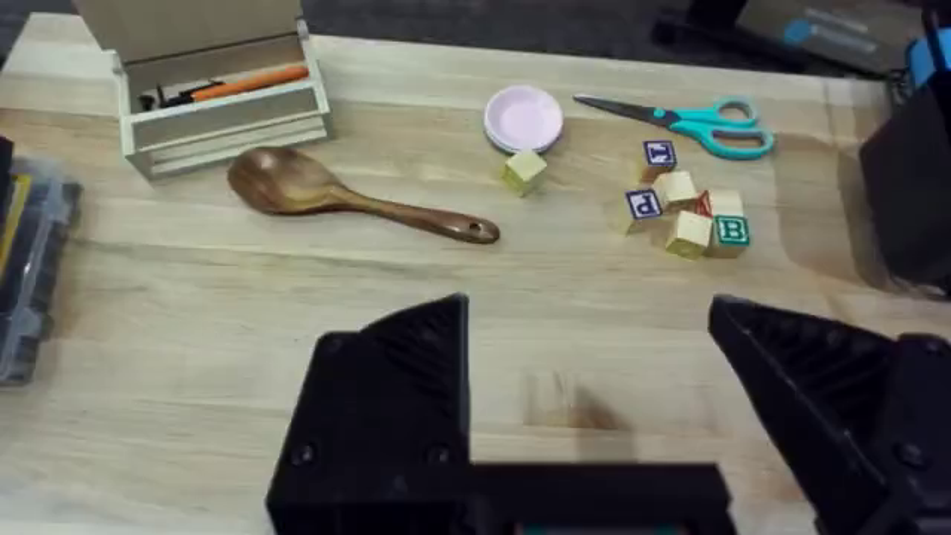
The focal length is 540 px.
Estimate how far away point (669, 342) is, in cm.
48.2
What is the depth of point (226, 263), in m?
0.491
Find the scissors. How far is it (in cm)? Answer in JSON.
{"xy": [702, 124], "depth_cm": 56.9}
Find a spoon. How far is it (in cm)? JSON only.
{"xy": [278, 179], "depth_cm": 50.8}
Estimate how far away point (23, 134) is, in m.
0.537
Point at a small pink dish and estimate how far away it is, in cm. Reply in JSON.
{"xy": [523, 110], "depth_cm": 56.9}
